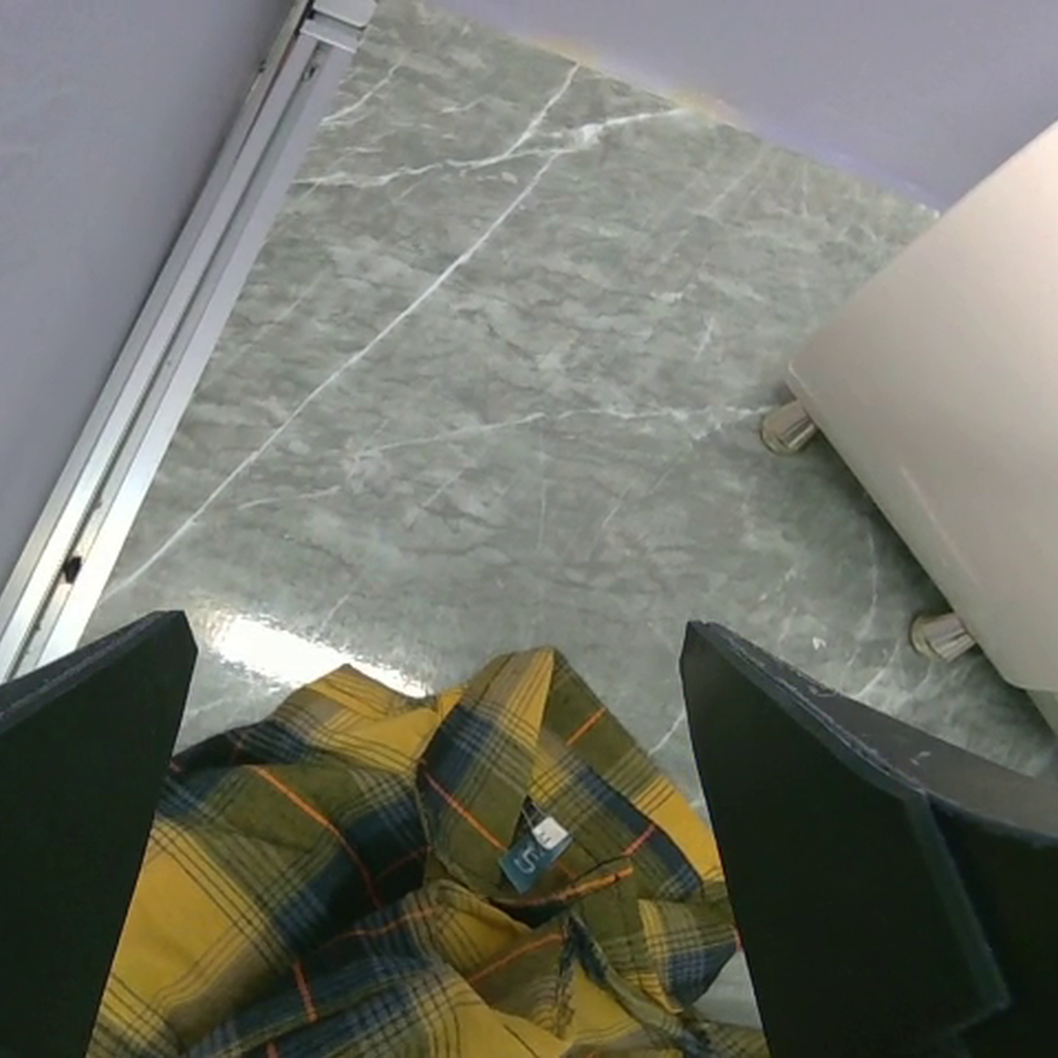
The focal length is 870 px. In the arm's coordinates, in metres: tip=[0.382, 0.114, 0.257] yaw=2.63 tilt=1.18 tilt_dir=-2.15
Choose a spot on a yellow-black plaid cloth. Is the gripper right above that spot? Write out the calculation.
Yellow-black plaid cloth: at (327, 909)
Spot straight below the gripper: (369, 726)
Offset right in the picture: about -0.013 m
Offset up in the picture: about -0.066 m
Picture right, in the arm's axes = (cos(yaw), sin(yaw)) = (cos(2.63), sin(2.63)) = (-0.872, 0.490)
Picture up, in the arm's axes = (-sin(yaw), cos(yaw)) = (-0.490, -0.872)
Move = offset right * picture right + offset up * picture up = -0.013 * (-0.872, 0.490) + (-0.066) * (-0.490, -0.872) = (0.044, 0.051) m
New position = tip + move = (0.382, 0.114) + (0.044, 0.051) = (0.426, 0.165) m
Distance to move = sqrt(0.044^2 + 0.051^2) = 0.067 m
Lined up (within 0.02 m)? 0.067 >= 0.02, so no
